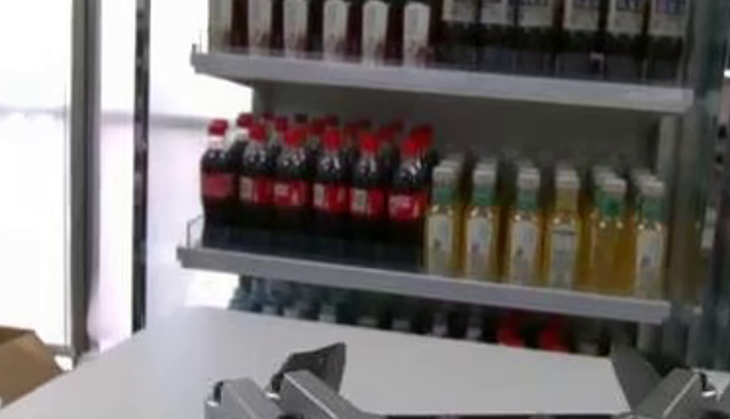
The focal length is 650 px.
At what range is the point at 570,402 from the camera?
533 mm

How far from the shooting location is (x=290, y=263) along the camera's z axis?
3.907ft

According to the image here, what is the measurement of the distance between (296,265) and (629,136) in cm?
77.8

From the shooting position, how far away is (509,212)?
3.735ft

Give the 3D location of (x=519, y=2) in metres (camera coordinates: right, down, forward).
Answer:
(0.270, -0.358, 1.092)

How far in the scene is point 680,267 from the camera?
1.01m

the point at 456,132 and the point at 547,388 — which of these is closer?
the point at 547,388

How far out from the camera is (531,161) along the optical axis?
1.25 m

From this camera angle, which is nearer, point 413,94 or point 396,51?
point 396,51

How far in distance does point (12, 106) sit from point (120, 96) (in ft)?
1.20

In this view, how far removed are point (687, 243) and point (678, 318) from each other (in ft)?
0.41

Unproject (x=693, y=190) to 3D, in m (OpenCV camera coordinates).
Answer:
(0.528, -0.030, 0.978)

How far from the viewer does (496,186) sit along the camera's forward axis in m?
1.13

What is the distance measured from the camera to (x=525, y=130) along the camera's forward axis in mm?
1414

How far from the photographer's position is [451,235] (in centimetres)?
113.3

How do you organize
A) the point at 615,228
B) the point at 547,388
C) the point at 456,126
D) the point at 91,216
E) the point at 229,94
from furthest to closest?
the point at 91,216 > the point at 229,94 > the point at 456,126 > the point at 615,228 > the point at 547,388

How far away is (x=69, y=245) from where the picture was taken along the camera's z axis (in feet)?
7.10

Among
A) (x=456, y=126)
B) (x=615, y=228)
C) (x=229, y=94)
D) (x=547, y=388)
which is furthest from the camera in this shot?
(x=229, y=94)

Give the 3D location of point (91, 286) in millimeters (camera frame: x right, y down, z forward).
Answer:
(-879, 250, 2217)

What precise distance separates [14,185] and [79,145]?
0.944 ft

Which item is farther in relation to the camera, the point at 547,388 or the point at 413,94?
the point at 413,94

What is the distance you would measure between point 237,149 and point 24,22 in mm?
1283

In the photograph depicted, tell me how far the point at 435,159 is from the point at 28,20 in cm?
153.6
